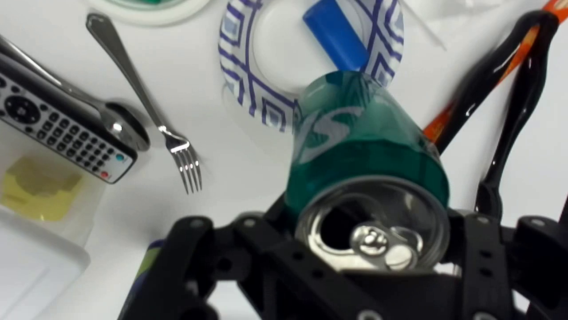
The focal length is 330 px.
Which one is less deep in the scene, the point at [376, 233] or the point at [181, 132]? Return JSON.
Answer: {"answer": "point at [376, 233]"}
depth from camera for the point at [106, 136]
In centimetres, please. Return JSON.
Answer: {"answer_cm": 32.2}
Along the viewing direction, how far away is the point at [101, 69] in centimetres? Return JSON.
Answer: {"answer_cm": 30.5}
